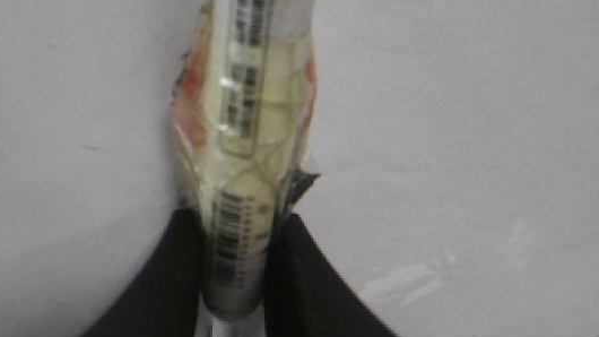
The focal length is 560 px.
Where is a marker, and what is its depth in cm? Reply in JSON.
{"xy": [245, 88], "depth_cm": 8.6}
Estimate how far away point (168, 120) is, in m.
0.11
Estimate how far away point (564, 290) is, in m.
0.15
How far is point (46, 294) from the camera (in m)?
0.12
